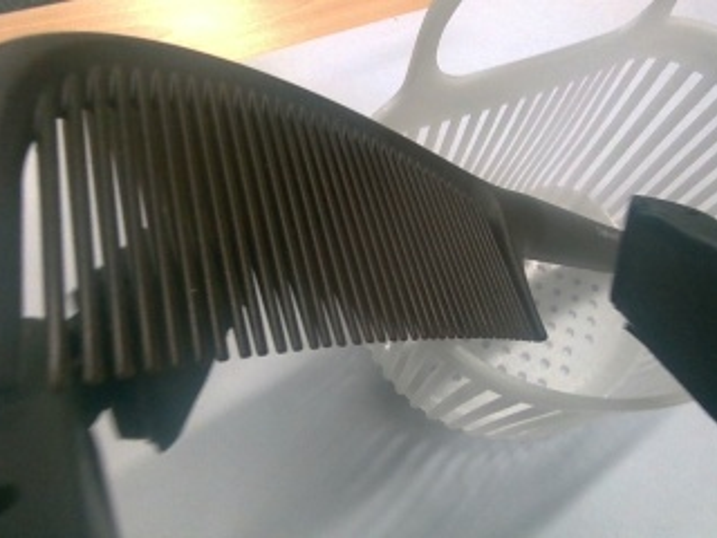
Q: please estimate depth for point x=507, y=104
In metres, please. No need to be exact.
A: 0.14 metres.
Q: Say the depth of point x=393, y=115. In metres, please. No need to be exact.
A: 0.12 metres.
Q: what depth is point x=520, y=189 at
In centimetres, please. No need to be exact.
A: 20 centimetres.
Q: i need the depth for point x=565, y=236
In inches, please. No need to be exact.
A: 6 inches.
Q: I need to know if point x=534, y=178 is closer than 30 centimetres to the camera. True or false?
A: True.
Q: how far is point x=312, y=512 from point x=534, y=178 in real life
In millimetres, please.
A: 151 millimetres.
